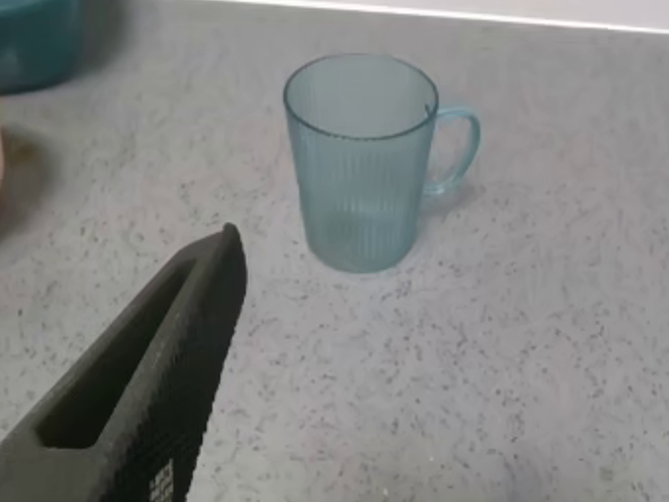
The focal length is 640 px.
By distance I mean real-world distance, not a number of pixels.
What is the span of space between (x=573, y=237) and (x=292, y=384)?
0.218 metres

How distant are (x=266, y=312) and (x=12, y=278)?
15.6 centimetres

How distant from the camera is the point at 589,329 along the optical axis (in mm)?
371

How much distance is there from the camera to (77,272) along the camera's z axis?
415 mm

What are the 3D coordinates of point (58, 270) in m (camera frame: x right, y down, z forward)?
(-0.167, 0.013, 0.416)

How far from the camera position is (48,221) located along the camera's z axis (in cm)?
44.7

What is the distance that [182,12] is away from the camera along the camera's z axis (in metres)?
0.651

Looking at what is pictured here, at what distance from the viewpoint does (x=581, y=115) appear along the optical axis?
0.526 metres

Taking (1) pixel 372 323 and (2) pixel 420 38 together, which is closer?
(1) pixel 372 323

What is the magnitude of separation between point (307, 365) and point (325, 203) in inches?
3.58

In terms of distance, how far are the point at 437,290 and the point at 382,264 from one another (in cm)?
3.8

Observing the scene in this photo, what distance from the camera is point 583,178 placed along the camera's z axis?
47.0 cm

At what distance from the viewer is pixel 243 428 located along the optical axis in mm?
335

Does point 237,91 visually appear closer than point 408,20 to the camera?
Yes

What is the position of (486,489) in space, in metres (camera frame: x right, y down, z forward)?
(0.076, 0.119, 0.305)

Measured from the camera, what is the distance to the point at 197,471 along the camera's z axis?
320mm

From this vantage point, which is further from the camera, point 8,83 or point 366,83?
point 8,83

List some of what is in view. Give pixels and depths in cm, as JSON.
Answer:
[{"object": "cup", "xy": [366, 160], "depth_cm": 33.5}]
